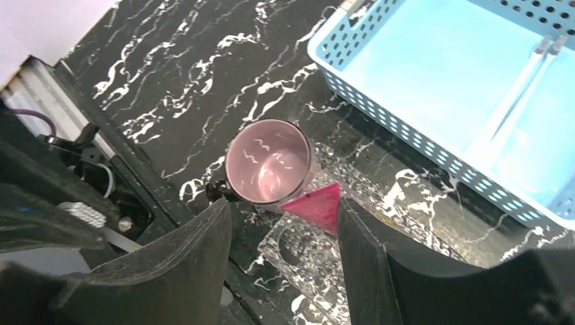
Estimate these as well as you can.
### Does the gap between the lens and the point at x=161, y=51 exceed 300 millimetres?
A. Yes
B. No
A. Yes

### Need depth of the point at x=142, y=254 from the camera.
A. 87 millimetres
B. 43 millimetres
A. 87 millimetres

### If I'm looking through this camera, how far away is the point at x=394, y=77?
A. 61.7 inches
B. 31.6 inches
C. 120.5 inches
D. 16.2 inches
D. 16.2 inches

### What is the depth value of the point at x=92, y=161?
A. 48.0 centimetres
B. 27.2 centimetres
A. 48.0 centimetres

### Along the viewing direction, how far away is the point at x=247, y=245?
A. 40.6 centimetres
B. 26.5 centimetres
A. 40.6 centimetres

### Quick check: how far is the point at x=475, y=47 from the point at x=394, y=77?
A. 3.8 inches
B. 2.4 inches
A. 3.8 inches

